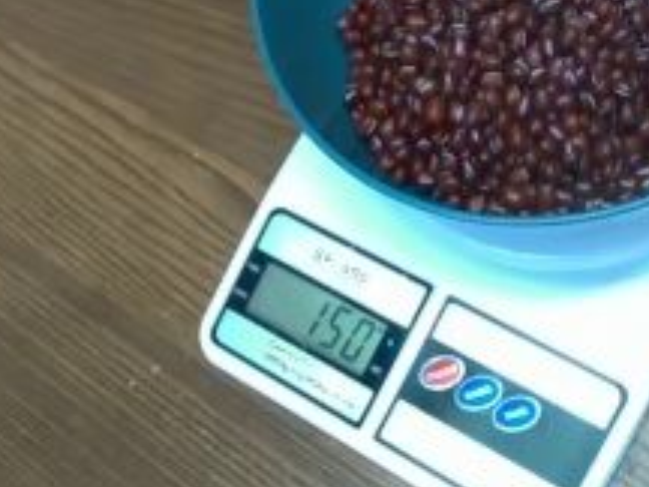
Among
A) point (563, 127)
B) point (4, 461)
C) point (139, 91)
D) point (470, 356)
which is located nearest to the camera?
point (563, 127)

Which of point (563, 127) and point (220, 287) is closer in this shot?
point (563, 127)

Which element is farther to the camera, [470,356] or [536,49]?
[470,356]

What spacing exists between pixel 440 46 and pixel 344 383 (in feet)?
0.383

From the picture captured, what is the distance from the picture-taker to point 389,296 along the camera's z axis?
1.114ft

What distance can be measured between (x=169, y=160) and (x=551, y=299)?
0.560 feet

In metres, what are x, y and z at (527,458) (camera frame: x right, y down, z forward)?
(0.066, 0.070, 0.312)

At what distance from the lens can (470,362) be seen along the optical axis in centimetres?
32.5

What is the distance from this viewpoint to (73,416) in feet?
1.268

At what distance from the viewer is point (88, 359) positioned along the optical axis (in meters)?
0.392

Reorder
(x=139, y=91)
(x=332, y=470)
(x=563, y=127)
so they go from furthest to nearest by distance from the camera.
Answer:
(x=139, y=91) → (x=332, y=470) → (x=563, y=127)

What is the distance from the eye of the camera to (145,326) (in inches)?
15.30

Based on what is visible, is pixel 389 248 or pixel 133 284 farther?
pixel 133 284

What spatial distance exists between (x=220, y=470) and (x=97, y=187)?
0.433 feet

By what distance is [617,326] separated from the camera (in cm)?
31.2

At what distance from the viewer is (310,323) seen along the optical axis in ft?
1.145

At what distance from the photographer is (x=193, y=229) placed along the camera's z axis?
394mm

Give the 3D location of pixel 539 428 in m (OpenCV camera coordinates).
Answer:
(0.070, 0.060, 0.313)

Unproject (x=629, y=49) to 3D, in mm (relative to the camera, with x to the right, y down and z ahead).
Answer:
(93, -59, 305)

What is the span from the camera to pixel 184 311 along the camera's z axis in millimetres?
385

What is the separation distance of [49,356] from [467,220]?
0.214 m

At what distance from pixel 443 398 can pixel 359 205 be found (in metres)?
0.075

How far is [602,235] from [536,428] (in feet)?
0.235
